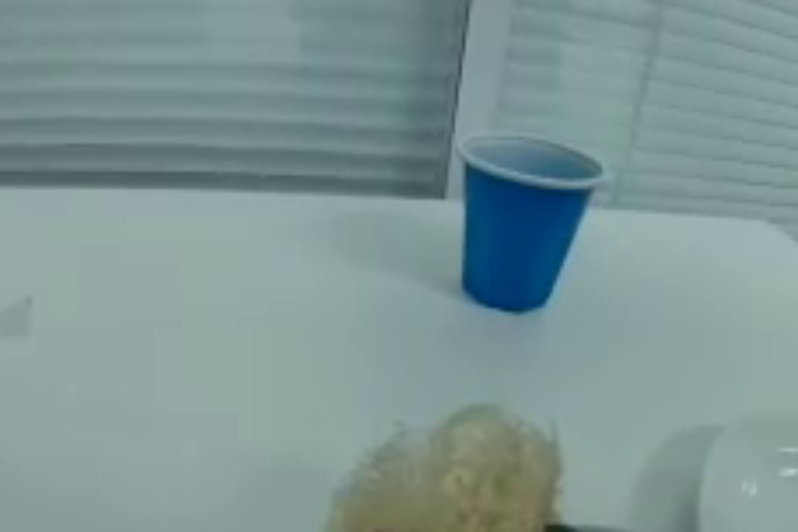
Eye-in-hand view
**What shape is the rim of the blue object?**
Round

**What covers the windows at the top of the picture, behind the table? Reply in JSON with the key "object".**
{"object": "blinds"}

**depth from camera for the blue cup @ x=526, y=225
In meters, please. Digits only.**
0.238

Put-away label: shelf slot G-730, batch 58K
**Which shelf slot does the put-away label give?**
G-730

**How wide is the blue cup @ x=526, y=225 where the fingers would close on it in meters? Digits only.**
0.054

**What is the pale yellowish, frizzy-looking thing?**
A fuzzy, tan, fibrous clump

